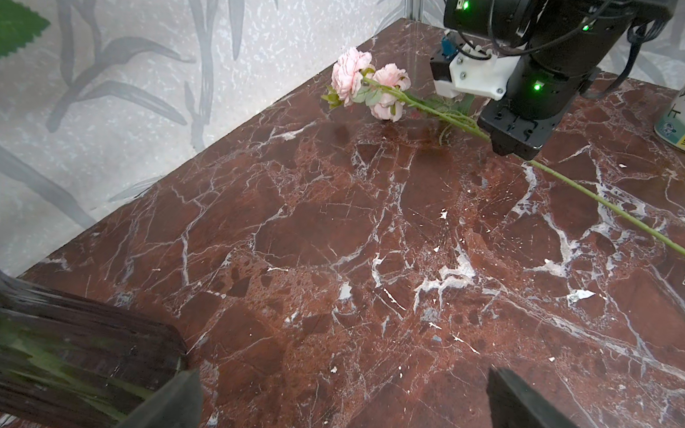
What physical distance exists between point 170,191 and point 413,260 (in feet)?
1.29

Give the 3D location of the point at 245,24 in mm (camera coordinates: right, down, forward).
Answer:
(-165, -302, 505)

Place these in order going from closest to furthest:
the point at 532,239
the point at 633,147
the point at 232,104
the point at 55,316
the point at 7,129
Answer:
the point at 55,316 → the point at 532,239 → the point at 7,129 → the point at 633,147 → the point at 232,104

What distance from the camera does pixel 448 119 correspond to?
1.492 ft

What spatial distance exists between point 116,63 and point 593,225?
64.8cm

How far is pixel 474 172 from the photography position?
0.41 m

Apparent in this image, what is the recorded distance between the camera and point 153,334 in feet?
0.95

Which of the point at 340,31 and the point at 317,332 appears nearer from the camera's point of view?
the point at 317,332

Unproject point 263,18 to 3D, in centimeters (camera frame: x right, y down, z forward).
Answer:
(-13.8, -32.2, 52.2)

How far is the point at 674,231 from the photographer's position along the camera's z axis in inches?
12.71

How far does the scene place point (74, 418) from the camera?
227mm

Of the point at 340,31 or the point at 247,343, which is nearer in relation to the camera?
the point at 247,343

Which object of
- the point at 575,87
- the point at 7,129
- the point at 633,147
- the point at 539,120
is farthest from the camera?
the point at 633,147

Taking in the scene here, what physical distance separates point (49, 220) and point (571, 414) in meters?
0.67

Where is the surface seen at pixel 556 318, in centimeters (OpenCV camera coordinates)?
(21.4, 9.8, 28.9)

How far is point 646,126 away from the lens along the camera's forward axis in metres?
0.42

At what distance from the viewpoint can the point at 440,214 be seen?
14.91 inches

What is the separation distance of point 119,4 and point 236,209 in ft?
0.94

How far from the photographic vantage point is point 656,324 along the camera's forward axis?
27.4cm

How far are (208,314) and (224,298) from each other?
2.3 centimetres

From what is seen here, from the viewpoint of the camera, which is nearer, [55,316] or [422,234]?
[55,316]

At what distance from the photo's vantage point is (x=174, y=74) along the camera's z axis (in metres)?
0.47

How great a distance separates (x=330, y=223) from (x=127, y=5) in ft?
1.25
